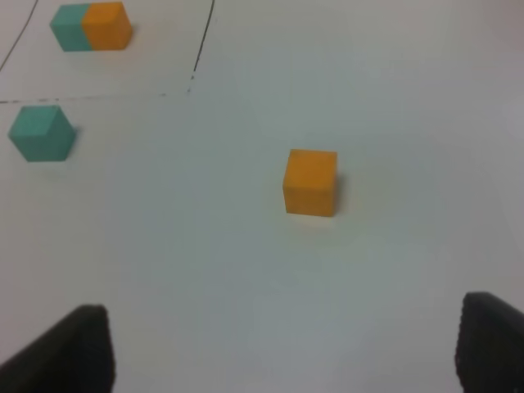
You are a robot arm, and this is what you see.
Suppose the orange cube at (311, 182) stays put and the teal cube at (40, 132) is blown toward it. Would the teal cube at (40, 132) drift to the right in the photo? yes
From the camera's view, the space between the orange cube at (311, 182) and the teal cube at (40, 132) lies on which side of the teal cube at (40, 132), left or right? right
